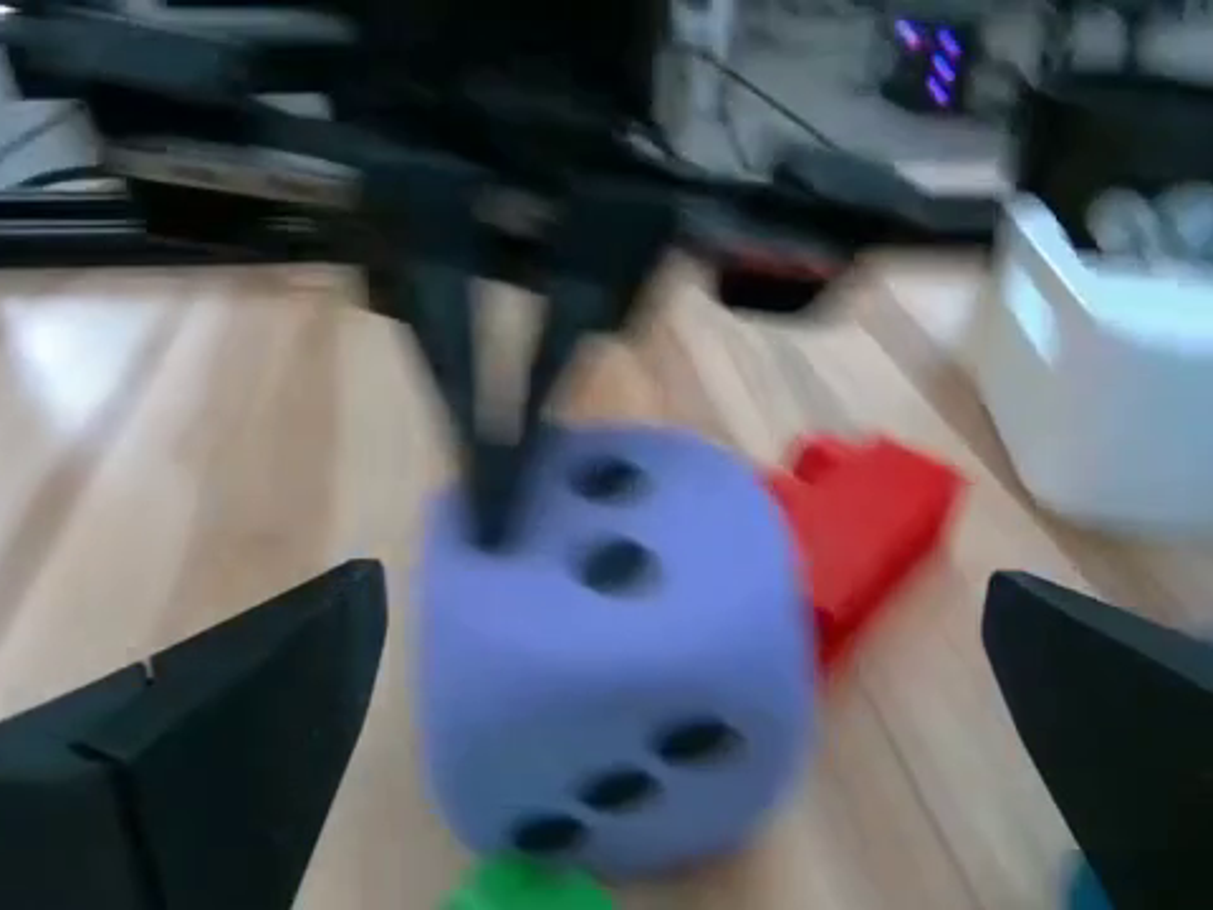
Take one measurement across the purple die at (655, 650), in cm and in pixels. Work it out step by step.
Real size ~ 7.5 cm
Endpoints: (420, 650), (812, 650)
Size in the image = 812 - 420 = 392 px
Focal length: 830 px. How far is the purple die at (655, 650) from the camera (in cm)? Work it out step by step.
Depth = focal length * real size / size in the image = 830 * 7.5 / 392 = 15.9 cm
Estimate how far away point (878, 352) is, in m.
0.423
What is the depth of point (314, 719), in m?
0.086
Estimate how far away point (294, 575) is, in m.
0.272
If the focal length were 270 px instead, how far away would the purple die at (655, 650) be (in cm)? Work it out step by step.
Depth = focal length * real size / size in the image = 270 * 7.5 / 392 = 5.2 cm
